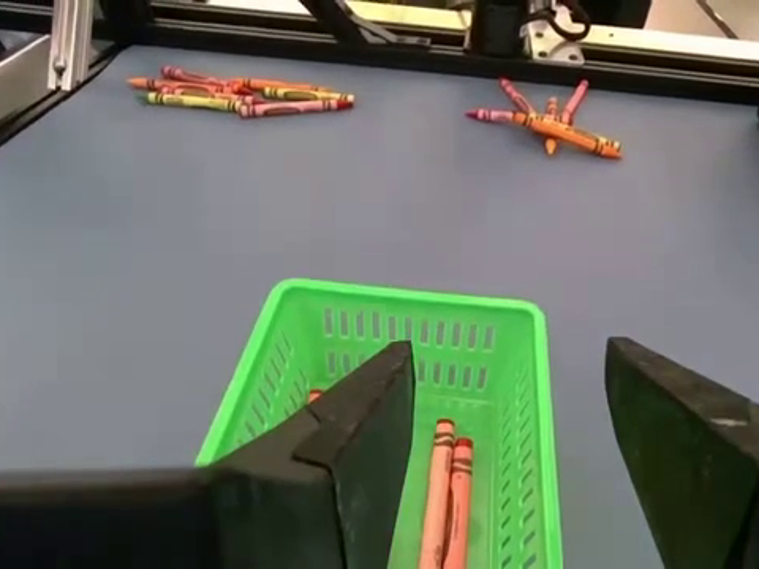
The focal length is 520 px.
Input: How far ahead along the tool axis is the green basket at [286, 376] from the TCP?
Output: 88 millimetres
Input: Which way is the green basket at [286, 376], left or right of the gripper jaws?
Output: left
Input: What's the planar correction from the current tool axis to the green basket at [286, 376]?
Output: 81 millimetres to the left and 55 millimetres down
